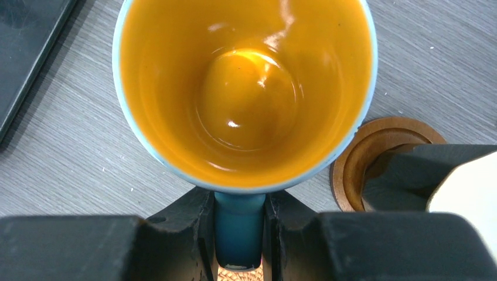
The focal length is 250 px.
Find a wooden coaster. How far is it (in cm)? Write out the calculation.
Location: (390, 132)
Endpoints: (333, 192), (419, 121)
Span in the image = sqrt((419 - 333)**2 + (192 - 121)**2) = 112 px
True span ~ 10.1 cm
Depth = focal length * true span / span in the image = 250 * 10.1 / 112 = 22.5 cm
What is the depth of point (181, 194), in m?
0.248
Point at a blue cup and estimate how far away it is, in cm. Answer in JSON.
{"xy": [313, 36], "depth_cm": 10.2}
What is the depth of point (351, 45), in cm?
8.4
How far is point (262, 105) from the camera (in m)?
0.136
